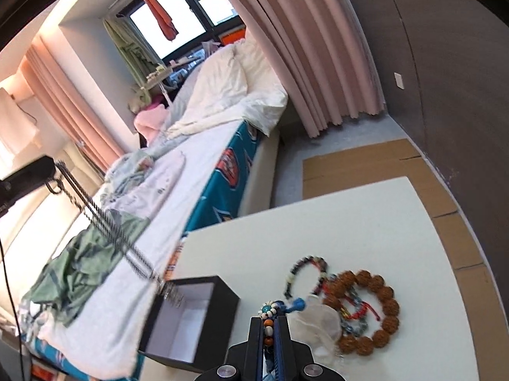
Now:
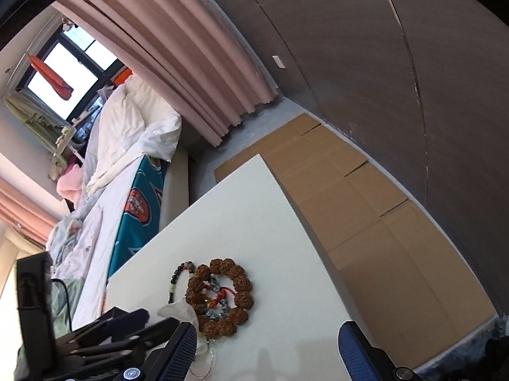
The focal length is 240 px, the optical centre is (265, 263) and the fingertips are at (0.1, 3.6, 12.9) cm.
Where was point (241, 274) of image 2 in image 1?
[392, 297]
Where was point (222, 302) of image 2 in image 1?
[362, 318]
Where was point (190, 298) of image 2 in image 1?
[329, 302]
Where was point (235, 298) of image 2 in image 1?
[382, 320]
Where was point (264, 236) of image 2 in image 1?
[412, 266]
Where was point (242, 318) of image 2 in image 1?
[384, 342]
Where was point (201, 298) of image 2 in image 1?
[338, 306]
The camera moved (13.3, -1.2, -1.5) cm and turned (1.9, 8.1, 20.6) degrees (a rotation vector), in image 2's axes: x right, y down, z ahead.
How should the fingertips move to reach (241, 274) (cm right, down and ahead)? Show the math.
Match in image 1: (392, 297)
Lens distortion: too large to triangulate
Depth by eye ≈ 26.1 cm
Right of the camera = (x - centre x) × depth / focal length = (241 - 265) × 26.1 / 240 = -2.6 cm
Down from the camera = (y - centre y) × depth / focal length = (274 - 263) × 26.1 / 240 = 1.2 cm
Offset = (right, down, depth) - fingertips = (-2.6, 1.2, 26.1) - (0.1, 3.6, 12.9) = (-2.7, -2.4, 13.2) cm
Would closing now pinch that exact spot? no
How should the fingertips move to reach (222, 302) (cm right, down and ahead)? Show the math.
Match in image 1: (362, 318)
Lens distortion: too large to triangulate
Depth by eye ≈ 26.5 cm
Right of the camera ≈ -4.9 cm
Down from the camera ≈ 4.4 cm
Offset = (right, down, depth) - fingertips = (-4.9, 4.4, 26.5) - (0.1, 3.6, 12.9) = (-5.0, 0.8, 13.6) cm
Would closing now pinch that exact spot? no
